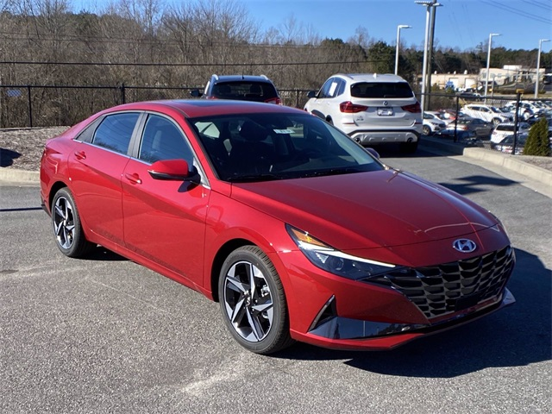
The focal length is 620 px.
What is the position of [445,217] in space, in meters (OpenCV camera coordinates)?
(1.14, 0.07, 4.19)

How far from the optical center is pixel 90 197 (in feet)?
18.9

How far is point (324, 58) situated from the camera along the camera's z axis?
4825cm

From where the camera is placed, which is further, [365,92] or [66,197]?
[365,92]

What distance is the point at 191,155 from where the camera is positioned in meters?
4.77

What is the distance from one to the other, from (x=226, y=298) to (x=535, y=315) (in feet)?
7.94

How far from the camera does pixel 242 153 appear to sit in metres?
4.86

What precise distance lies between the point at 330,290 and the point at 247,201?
95 centimetres

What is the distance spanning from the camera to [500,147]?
51.0ft

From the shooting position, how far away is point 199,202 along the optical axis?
4512 millimetres

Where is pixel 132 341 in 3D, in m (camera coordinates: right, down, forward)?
(-1.00, 0.93, 4.33)

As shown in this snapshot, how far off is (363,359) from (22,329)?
96.8 inches

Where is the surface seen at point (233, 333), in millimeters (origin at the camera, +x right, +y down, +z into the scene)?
(-292, 863, 4258)

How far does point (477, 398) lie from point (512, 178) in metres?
8.26

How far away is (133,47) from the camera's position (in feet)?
125

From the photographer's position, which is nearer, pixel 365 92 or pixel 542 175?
pixel 542 175

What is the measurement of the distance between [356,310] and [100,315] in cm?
219

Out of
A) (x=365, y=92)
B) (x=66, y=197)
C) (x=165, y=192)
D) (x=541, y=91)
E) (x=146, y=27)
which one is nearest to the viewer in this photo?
(x=165, y=192)

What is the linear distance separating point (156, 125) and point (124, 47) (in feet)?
114

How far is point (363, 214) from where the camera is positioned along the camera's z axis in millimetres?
4059

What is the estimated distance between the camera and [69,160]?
6.15 meters

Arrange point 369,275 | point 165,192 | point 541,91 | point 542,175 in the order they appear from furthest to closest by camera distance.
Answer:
point 541,91 > point 542,175 > point 165,192 > point 369,275
